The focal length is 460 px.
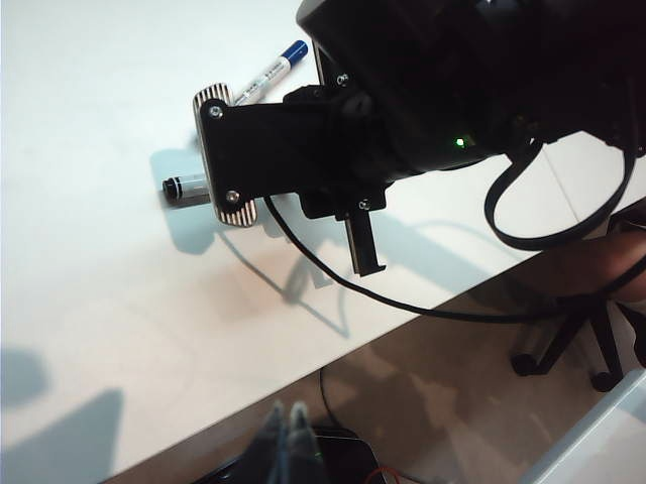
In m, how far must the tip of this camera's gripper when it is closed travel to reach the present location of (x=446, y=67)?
0.148

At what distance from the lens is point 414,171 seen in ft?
0.817

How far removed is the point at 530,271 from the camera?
1.670 m

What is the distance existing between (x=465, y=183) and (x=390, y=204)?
0.358ft

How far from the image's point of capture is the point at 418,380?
133.2 cm

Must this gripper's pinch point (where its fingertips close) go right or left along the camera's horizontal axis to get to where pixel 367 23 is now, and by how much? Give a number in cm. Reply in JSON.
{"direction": "right", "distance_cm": 2.3}

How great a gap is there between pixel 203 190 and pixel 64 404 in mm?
163

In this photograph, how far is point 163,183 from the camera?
12.89 inches

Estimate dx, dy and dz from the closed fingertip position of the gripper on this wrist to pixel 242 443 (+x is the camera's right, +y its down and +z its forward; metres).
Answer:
(-0.185, 0.401, 0.913)

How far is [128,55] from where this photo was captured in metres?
0.350

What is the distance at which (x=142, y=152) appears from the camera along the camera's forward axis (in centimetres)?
33.3

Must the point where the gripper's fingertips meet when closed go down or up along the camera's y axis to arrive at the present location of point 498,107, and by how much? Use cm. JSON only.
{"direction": "up", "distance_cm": 9.3}

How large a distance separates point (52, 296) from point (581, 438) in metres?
0.496

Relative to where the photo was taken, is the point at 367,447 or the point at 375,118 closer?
the point at 375,118

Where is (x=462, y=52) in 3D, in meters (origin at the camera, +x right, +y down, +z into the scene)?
(0.050, -0.073, 0.176)

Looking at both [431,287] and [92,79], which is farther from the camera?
[431,287]

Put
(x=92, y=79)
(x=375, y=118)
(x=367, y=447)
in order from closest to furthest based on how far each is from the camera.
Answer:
(x=375, y=118)
(x=92, y=79)
(x=367, y=447)

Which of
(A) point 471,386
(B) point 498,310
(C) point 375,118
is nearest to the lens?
(C) point 375,118

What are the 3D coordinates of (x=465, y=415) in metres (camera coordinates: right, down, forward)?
(0.400, 0.516, 1.373)

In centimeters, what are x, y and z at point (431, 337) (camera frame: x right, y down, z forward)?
(30.6, 28.8, 140.3)

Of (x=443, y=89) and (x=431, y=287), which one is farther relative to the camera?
(x=431, y=287)

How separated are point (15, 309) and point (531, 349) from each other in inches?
63.56

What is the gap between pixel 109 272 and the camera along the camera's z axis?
11.78 inches

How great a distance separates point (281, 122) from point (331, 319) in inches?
6.84

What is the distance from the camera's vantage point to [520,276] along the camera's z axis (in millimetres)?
1671

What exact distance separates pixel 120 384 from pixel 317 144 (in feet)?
0.622

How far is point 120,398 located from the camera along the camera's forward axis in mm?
282
